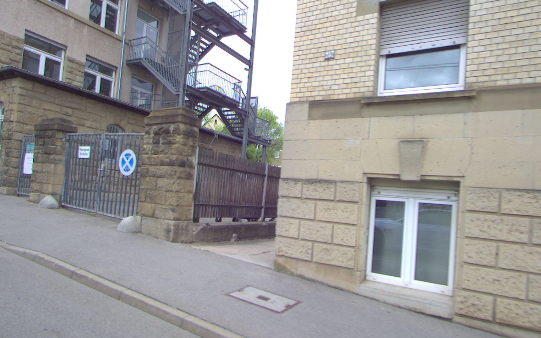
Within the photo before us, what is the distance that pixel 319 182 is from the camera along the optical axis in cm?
540

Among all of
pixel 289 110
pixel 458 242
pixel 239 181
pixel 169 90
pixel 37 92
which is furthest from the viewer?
pixel 169 90

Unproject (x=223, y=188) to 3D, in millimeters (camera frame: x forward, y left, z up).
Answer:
(8459, 1147, -466)

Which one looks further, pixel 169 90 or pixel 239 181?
pixel 169 90

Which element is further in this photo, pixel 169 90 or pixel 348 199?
pixel 169 90

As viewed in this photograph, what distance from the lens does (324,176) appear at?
5.42m

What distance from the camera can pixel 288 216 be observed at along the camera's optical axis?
560 cm

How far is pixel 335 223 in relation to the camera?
522cm

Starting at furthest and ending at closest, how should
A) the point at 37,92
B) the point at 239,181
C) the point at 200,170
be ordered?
the point at 37,92 → the point at 239,181 → the point at 200,170

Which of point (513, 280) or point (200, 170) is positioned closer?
point (513, 280)

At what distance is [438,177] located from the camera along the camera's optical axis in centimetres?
462

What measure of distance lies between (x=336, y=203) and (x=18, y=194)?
10371 millimetres

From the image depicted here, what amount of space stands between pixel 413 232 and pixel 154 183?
508 centimetres

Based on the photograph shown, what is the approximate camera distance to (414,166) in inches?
186

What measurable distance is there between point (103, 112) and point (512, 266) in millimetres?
13322

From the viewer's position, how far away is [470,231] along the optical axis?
433cm

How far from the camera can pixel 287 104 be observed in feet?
19.0

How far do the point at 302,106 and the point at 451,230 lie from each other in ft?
9.20

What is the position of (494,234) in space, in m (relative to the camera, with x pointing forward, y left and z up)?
(4.17, -2.68, -0.76)

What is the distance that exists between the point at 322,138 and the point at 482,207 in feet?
7.69

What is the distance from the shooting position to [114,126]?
1387cm

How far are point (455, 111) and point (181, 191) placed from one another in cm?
503

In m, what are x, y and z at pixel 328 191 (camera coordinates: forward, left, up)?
(5.29, -0.88, -0.33)
